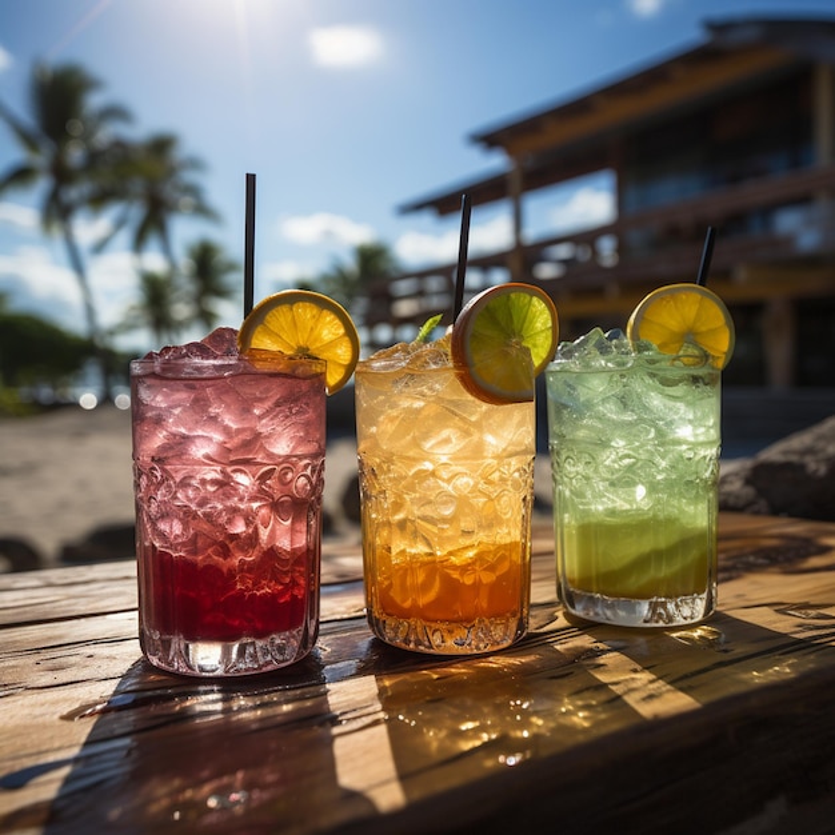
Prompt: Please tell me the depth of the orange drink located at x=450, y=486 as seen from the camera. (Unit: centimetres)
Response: 51.9

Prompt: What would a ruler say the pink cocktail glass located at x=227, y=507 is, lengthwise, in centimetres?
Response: 13.8

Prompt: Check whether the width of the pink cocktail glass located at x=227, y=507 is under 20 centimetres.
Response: Yes.

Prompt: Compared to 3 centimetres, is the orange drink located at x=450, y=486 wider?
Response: Yes.

